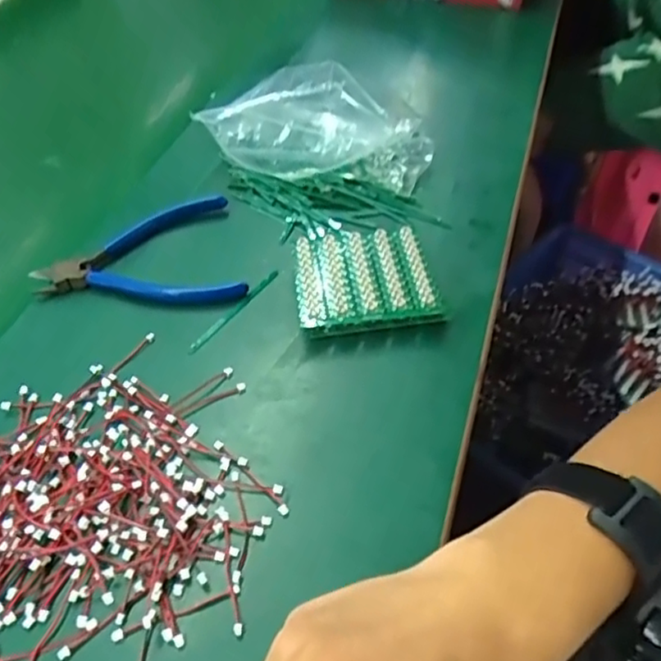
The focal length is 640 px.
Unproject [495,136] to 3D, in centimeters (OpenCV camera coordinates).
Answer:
(14.5, -17.0, 55.7)

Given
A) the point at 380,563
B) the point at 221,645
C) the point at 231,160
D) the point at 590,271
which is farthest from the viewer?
the point at 590,271

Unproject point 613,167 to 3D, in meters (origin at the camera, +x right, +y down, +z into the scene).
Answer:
(0.508, -0.292, 1.139)

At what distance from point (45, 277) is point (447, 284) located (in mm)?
275

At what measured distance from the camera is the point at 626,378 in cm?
83.0

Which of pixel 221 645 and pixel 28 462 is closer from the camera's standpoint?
pixel 221 645

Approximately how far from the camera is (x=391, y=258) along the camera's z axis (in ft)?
1.392

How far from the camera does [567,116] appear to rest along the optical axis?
40.24 inches

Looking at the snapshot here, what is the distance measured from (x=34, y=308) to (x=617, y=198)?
112.4cm

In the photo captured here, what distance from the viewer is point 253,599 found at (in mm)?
291

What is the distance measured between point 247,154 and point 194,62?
1.615 feet

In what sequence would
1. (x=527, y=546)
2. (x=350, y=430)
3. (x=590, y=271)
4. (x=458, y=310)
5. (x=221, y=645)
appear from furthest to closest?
(x=590, y=271) > (x=458, y=310) > (x=350, y=430) > (x=221, y=645) > (x=527, y=546)

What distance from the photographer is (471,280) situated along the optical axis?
0.429m

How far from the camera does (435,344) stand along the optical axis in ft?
1.286

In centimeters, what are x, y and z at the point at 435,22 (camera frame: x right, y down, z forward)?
(12.8, -37.8, 77.9)

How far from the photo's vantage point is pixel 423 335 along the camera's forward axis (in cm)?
39.5

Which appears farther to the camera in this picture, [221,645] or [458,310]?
[458,310]

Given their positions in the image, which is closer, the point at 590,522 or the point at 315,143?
the point at 590,522

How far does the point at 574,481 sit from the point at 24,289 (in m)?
0.369

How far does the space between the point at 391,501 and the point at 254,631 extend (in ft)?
0.298

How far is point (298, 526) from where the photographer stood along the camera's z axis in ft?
1.040

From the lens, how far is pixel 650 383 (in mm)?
825

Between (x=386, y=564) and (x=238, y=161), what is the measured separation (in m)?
0.334
